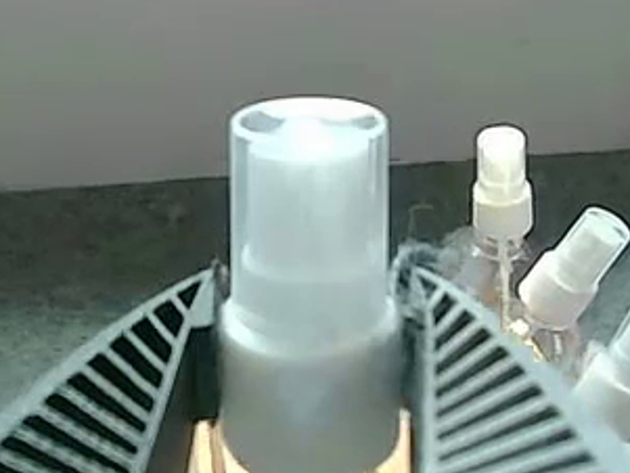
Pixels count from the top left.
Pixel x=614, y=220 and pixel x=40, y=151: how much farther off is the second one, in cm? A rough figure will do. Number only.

18

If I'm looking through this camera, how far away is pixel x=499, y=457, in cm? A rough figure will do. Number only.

10

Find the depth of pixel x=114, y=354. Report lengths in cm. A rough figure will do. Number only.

11

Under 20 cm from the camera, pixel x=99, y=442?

Yes.

